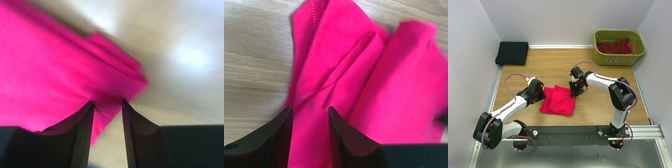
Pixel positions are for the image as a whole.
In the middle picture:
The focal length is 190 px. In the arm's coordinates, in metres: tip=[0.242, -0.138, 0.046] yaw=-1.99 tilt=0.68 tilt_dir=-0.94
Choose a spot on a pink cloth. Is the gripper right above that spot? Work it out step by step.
Pink cloth: at (365, 79)
Spot straight below the gripper: (297, 94)
Gap right in the picture ≈ 0.077 m
Gap up in the picture ≈ 0.005 m
Picture right, in the arm's axes = (cos(yaw), sin(yaw)) = (cos(-1.99), sin(-1.99)) = (-0.407, -0.913)
Picture up, in the arm's axes = (-sin(yaw), cos(yaw)) = (0.913, -0.407)
Move = gap right × picture right + gap up × picture up = 0.077 × (-0.407, -0.913) + 0.005 × (0.913, -0.407) = (-0.027, -0.072) m
New position = tip + move = (0.242, -0.138) + (-0.027, -0.072) = (0.215, -0.210) m
Length of the move = √((-0.027)² + (-0.072)²) = 0.077 m
Lined up (within 0.02 m)? 0.077 ≥ 0.02, so no
